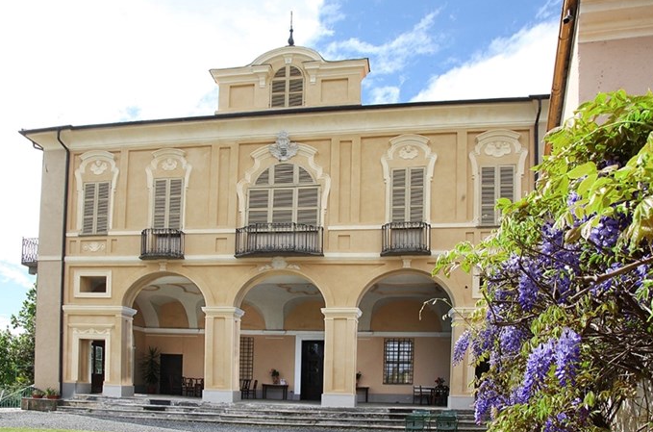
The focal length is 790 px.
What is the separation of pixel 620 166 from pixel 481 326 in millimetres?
3386

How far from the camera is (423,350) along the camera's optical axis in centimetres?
2311

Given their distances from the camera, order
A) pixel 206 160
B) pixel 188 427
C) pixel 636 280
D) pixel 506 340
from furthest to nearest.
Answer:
pixel 206 160, pixel 188 427, pixel 506 340, pixel 636 280

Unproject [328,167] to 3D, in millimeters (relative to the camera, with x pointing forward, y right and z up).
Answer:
(20135, 49, 1232)

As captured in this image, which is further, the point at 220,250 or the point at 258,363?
the point at 258,363

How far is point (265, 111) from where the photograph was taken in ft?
68.0

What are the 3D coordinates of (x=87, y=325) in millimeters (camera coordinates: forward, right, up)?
(21161, -6456, -2956)

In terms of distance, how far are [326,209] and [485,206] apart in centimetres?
393

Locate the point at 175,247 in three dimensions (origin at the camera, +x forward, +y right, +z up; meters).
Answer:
(20.52, -3.94, -0.83)

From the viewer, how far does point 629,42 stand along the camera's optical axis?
6281 mm

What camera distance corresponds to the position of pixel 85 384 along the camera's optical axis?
2117 cm

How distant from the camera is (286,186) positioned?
2024 centimetres

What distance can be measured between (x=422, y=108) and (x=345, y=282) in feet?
15.5

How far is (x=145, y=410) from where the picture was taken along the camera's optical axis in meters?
19.7

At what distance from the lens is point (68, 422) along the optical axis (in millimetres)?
17567

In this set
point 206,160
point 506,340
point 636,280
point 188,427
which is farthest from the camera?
point 206,160

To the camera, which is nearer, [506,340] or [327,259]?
[506,340]

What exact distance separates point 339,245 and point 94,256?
266 inches

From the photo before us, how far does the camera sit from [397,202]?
771 inches

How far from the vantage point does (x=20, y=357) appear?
30.9 meters

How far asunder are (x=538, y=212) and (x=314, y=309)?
1991 cm

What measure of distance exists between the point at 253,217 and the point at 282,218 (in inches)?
31.5
